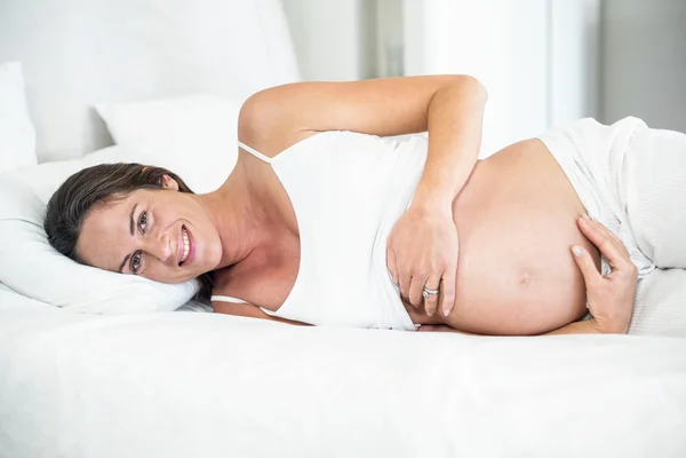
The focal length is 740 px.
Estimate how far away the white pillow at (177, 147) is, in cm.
194.1
